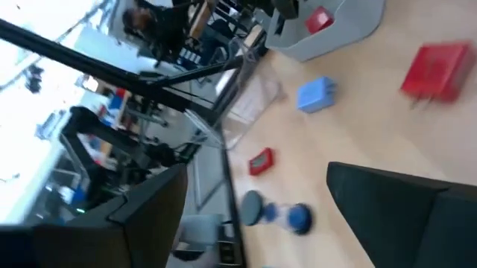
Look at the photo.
Question: If the aim is to nudge the dark round cap seen at x=252, y=202 so it ends up further from the red block seen at x=444, y=60, should the gripper contact the dark round cap seen at x=252, y=202 on its left or right side from the camera's perspective?
Answer: right

Question: In a left-right mirrored copy of the photo, which side of the red block seen at x=444, y=60 is the dark round cap seen at x=252, y=202 on, left or right?
Answer: right

